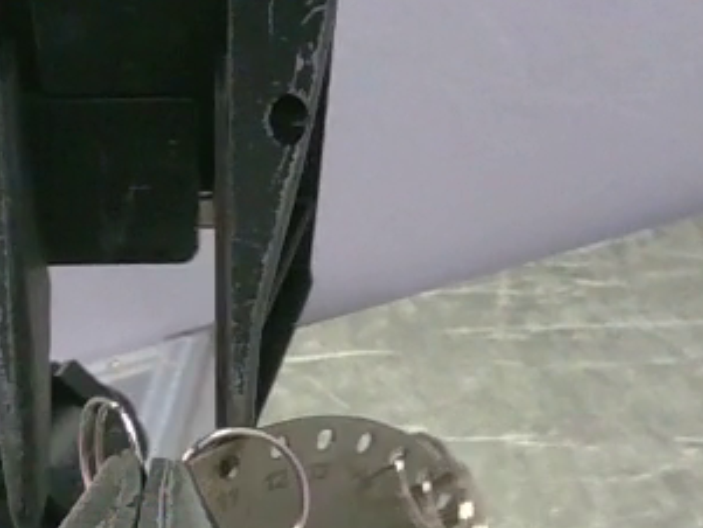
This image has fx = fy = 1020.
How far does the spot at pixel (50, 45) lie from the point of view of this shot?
206mm

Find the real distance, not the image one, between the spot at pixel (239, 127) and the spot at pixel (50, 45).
46mm

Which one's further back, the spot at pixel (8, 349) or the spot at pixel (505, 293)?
the spot at pixel (505, 293)

